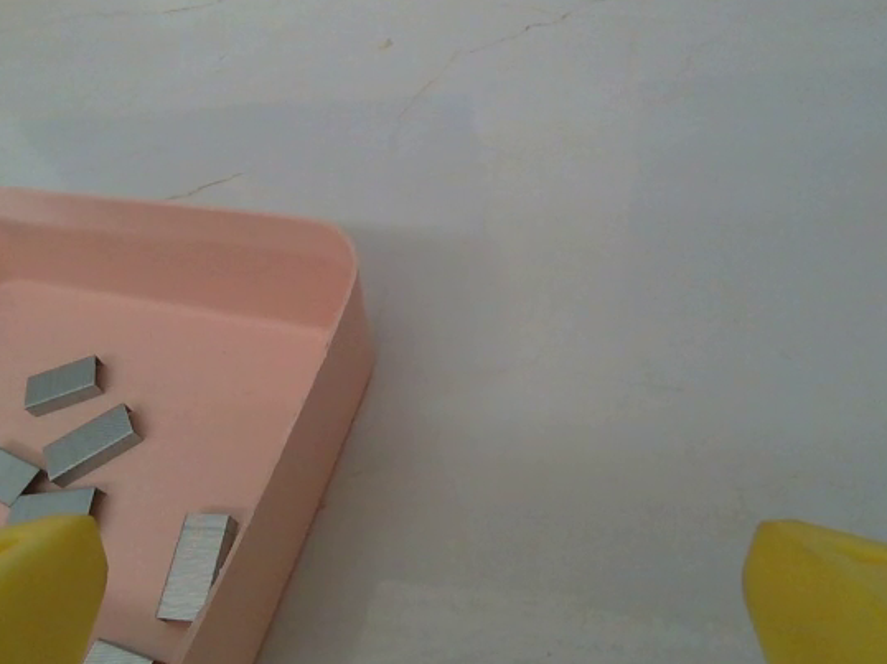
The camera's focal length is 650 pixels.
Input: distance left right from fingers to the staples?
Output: 9.6 centimeters left
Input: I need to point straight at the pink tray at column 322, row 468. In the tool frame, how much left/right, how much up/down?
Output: 2.6 centimeters left, 3.9 centimeters down
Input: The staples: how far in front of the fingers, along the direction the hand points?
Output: around 8.3 centimeters
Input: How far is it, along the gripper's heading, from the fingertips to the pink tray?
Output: around 6.5 centimeters
